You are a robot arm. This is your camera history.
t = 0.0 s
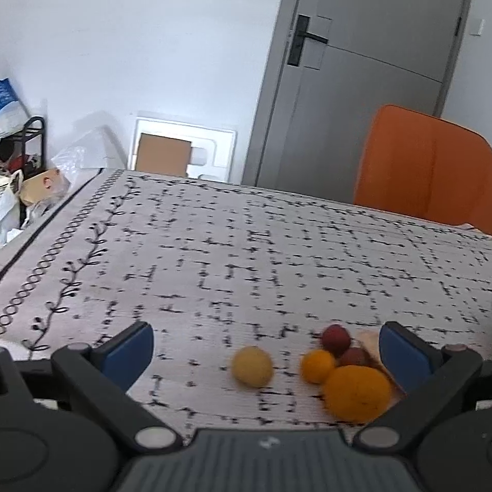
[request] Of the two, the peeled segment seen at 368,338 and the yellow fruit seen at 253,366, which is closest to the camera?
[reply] yellow fruit
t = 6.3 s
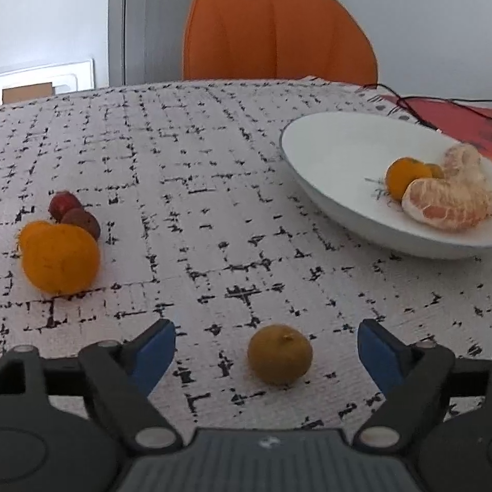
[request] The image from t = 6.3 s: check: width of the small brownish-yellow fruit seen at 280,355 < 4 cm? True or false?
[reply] True
